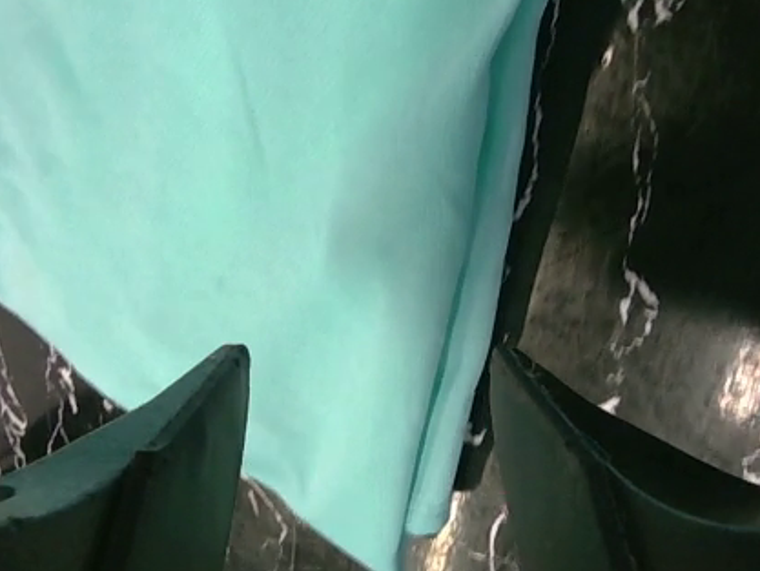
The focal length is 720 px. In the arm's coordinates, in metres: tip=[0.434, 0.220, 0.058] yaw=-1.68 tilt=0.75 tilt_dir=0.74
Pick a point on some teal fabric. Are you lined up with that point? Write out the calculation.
Teal fabric: at (225, 55)
Where the gripper would land, going straight down: (428, 317)
Gap right in the picture ~ -0.054 m
Gap up in the picture ~ 0.056 m
Picture right, in the arm's axes = (cos(yaw), sin(yaw)) = (cos(-1.68), sin(-1.68)) = (-0.109, -0.994)
Picture up, in the arm's axes = (-sin(yaw), cos(yaw)) = (0.994, -0.109)
Move = gap right * picture right + gap up * picture up = -0.054 * (-0.109, -0.994) + 0.056 * (0.994, -0.109) = (0.062, 0.048) m
New position = tip + move = (0.434, 0.220) + (0.062, 0.048) = (0.496, 0.268) m
Length of the move = sqrt(0.062**2 + 0.048**2) = 0.078 m
Lined up (within 0.02 m)? 0.078 >= 0.02, so no
